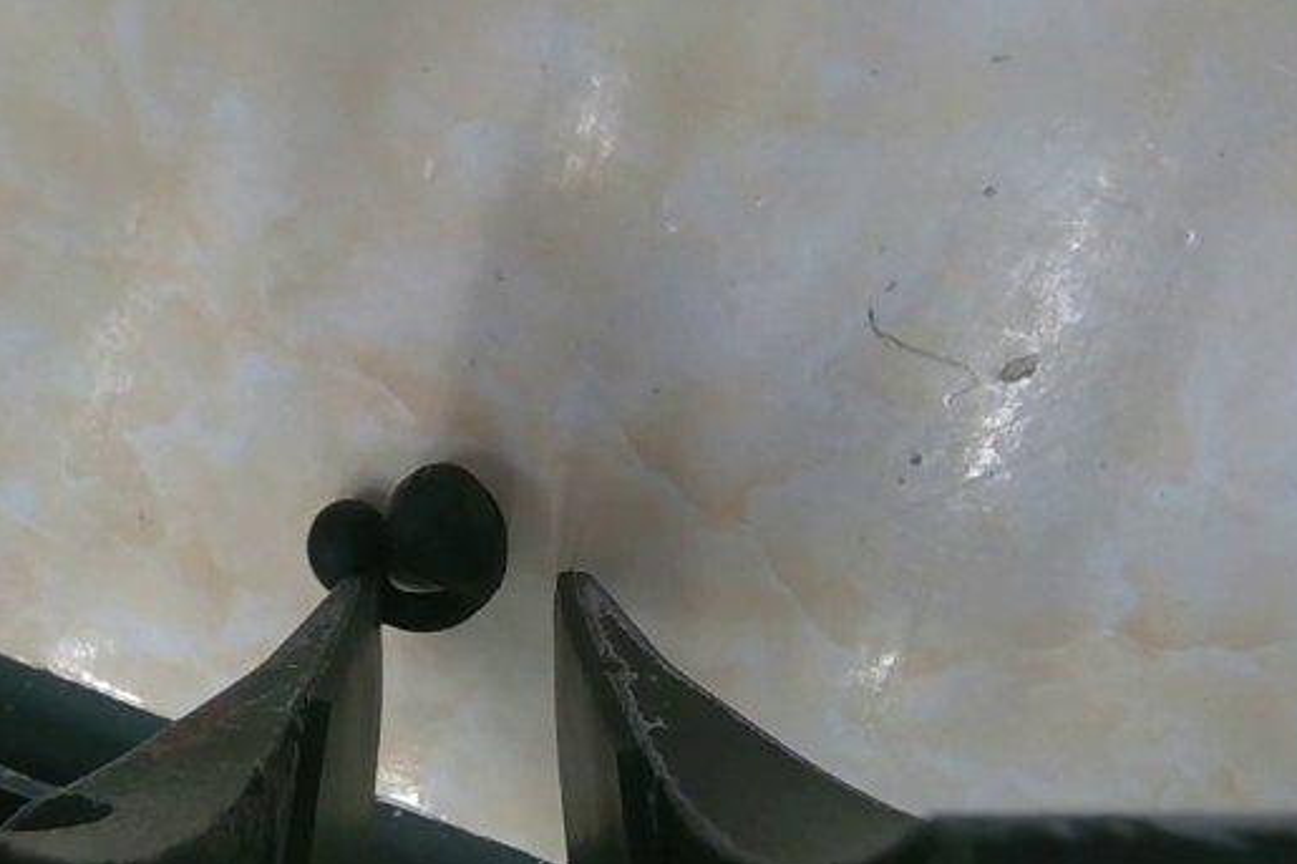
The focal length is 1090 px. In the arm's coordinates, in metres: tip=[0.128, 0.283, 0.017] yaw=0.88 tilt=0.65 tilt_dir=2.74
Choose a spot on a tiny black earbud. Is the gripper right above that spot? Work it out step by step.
Tiny black earbud: pixel (419, 542)
Spot straight below the gripper: (473, 588)
Gap right in the picture ≈ -0.007 m
Gap up in the picture ≈ 0.006 m
Picture right, in the arm's axes = (cos(yaw), sin(yaw)) = (cos(0.88), sin(0.88)) = (0.637, 0.771)
Picture up, in the arm's axes = (-sin(yaw), cos(yaw)) = (-0.771, 0.637)
Move = gap right * picture right + gap up * picture up = -0.007 * (0.637, 0.771) + 0.006 * (-0.771, 0.637) = (-0.009, -0.002) m
New position = tip + move = (0.128, 0.283) + (-0.009, -0.002) = (0.119, 0.281) m
Length of the move = sqrt((-0.009)^2 + (-0.002)^2) = 0.009 m
Lined up (within 0.02 m)? 0.009 < 0.02, so yes
